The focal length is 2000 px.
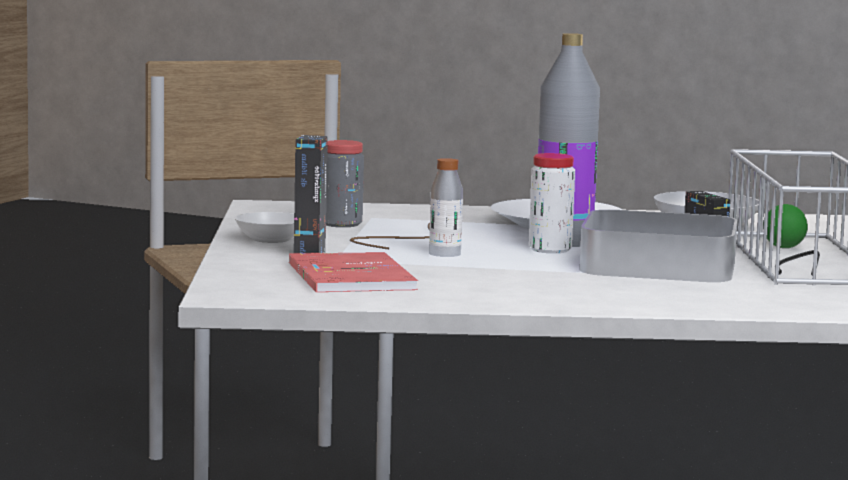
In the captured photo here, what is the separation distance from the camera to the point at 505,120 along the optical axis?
22.175 feet

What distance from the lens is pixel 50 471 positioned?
4180mm

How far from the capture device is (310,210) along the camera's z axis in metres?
2.809

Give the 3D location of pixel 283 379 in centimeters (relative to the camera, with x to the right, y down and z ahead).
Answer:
(-35.0, 34.7, 499.0)

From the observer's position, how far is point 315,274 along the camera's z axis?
8.676 feet

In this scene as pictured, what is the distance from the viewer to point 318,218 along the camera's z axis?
280.9 centimetres

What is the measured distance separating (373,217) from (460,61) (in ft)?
12.033

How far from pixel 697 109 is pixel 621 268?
12.482 feet

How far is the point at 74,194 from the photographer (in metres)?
7.520

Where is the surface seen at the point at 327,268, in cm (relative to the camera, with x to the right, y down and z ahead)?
(-12.9, 3.8, 268.7)

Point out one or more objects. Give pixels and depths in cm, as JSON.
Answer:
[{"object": "jar", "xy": [344, 183], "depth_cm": 306.0}]

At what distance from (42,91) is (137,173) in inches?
19.65

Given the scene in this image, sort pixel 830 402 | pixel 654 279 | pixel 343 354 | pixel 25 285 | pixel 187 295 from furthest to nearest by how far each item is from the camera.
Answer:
pixel 25 285
pixel 343 354
pixel 830 402
pixel 654 279
pixel 187 295

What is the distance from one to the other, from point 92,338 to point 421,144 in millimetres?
1865

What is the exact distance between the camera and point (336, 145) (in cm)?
305.4

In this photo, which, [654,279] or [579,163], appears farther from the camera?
[579,163]

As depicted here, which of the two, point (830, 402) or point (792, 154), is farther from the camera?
point (830, 402)

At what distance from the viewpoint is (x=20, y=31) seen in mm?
7455
